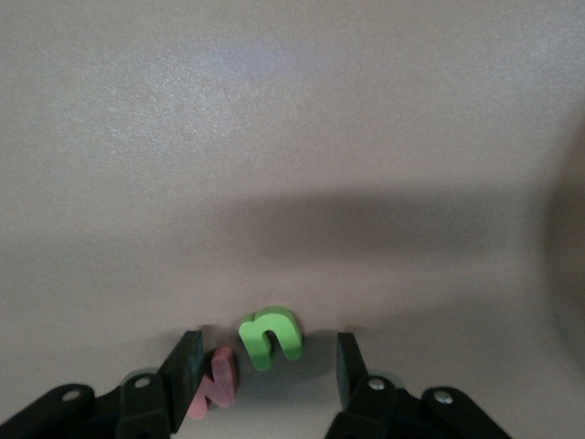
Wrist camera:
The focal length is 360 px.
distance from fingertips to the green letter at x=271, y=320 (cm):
2.0
